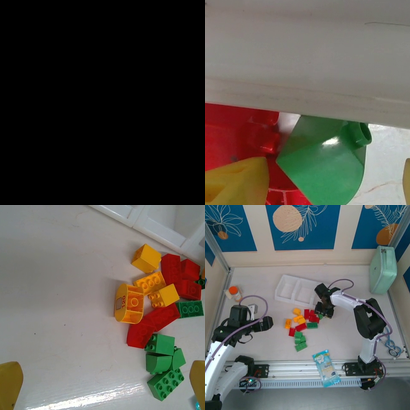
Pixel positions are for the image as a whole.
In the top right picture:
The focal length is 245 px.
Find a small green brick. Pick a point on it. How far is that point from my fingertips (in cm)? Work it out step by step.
Where the fingertips would meet: at (336, 169), depth: about 9.4 cm
Small green brick: at (325, 166), depth: about 8.6 cm
Forward = object depth - fingertip depth = 8.6 - 9.4 = -0.8 cm
Right of the fingertips: about -0.4 cm
Down from the fingertips: about -0.4 cm
Distance = sqrt(forward^2 + right^2 + down^2) = sqrt((-0.8)^2 + (-0.4)^2 + (-0.4)^2) = 1.0 cm
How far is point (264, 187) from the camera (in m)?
0.09
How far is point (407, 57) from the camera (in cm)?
9.6
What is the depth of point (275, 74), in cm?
10.9
